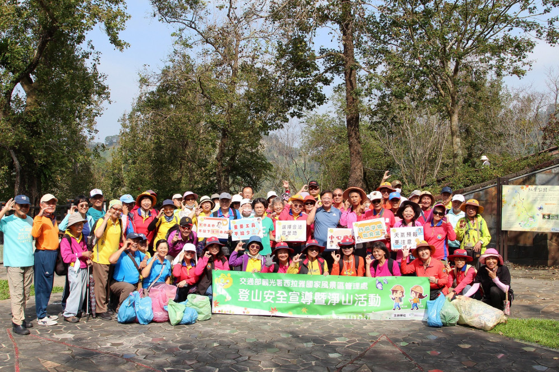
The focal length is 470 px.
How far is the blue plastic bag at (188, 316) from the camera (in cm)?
697.3
